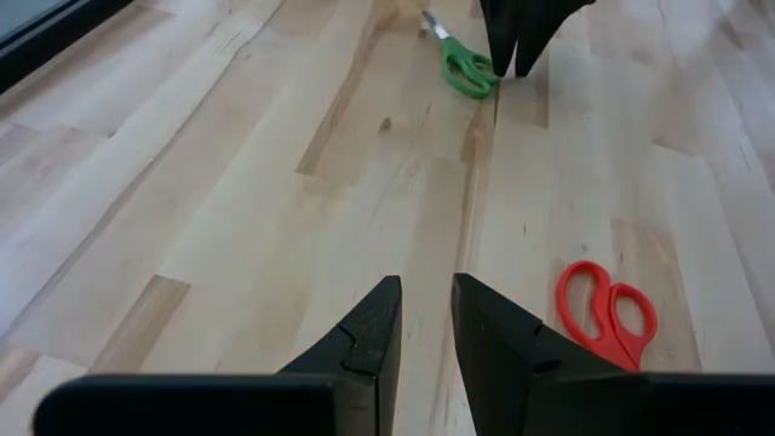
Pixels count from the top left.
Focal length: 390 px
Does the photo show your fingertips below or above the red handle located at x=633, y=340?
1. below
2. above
2

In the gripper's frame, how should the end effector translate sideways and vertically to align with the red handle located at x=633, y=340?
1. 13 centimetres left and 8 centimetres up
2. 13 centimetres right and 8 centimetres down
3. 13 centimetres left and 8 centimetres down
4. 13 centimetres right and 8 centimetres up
2

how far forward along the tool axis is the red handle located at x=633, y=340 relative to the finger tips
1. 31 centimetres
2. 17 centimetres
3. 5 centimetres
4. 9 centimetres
4

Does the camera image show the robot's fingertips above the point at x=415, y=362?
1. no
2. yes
2

